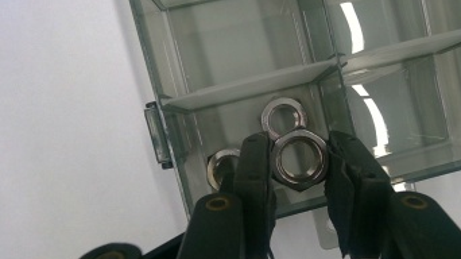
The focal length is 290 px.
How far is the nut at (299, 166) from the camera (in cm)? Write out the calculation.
Physical span ≈ 1.9 cm
Opposite edges: (299, 130), (299, 190)
Apparent span = 190 - 130 = 60 px
Distance = focal length × physical span / apparent span = 290 × 1.9 / 60 = 9.2 cm
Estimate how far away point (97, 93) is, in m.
0.14
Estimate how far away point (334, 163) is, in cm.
8.4
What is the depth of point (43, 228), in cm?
13.8
